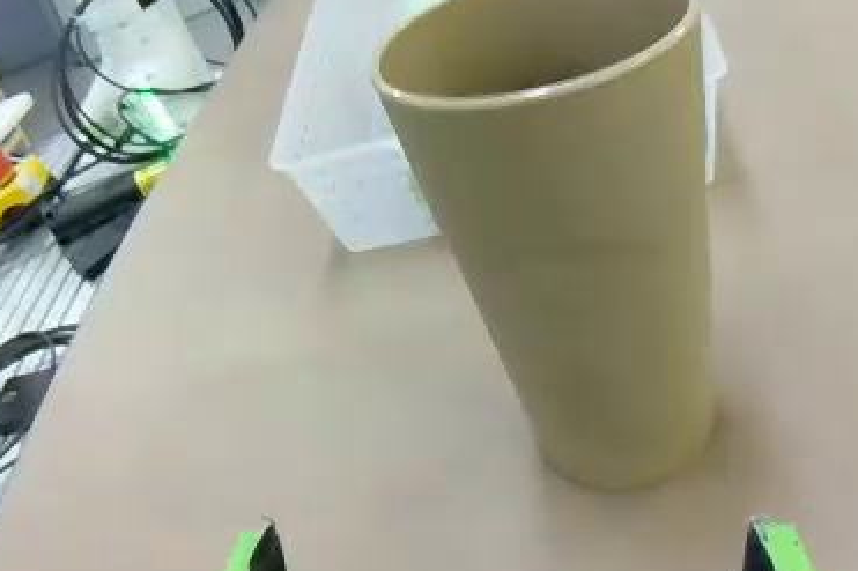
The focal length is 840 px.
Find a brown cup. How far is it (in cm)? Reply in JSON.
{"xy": [567, 230], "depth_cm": 19.9}
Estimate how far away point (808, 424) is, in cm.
28.7
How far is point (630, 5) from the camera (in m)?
0.226
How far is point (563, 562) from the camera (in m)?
0.269
